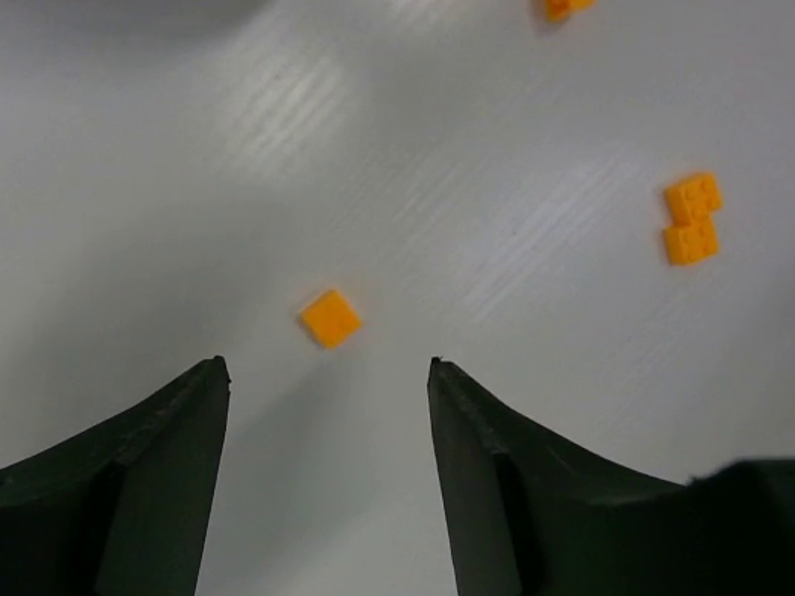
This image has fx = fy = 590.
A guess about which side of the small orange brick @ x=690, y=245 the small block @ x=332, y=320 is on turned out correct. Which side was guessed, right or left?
Left.
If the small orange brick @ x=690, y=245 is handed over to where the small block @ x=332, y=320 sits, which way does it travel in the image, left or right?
Left.
